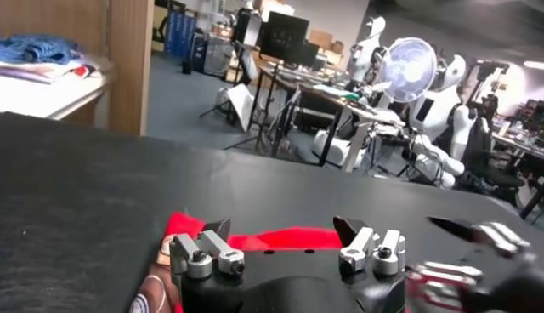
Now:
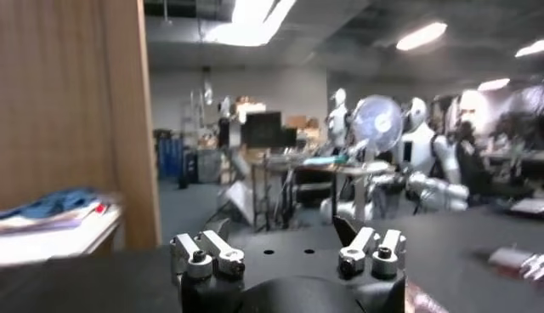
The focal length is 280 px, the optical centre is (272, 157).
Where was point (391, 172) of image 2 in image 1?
[399, 125]
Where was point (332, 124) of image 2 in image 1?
[358, 55]
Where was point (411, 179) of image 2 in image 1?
[416, 141]
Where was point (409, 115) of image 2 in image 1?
[444, 72]
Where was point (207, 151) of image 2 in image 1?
[219, 41]
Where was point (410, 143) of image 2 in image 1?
[431, 102]
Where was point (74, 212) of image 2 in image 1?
[48, 66]
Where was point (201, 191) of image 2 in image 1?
[203, 82]
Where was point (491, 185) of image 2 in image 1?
[487, 168]
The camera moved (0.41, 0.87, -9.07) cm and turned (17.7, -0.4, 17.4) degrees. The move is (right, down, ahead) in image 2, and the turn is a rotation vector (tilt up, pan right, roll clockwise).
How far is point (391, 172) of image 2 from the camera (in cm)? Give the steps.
In image 1: (399, 125)
Lens distortion: small
Without the rotation = (399, 125) rotated by (-17.7, 0.4, -17.4) degrees = (398, 174)
Disparity in x = 398 - 391 = 7 px, too small to triangulate
Depth ≈ 176.0 cm
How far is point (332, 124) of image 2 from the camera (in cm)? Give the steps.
In image 1: (358, 55)
Lens distortion: small
Without the rotation = (358, 55) rotated by (-17.7, 0.4, -17.4) degrees = (334, 125)
Disparity in x = 334 - 332 = 2 px, too small to triangulate
Depth ≈ 301.1 cm
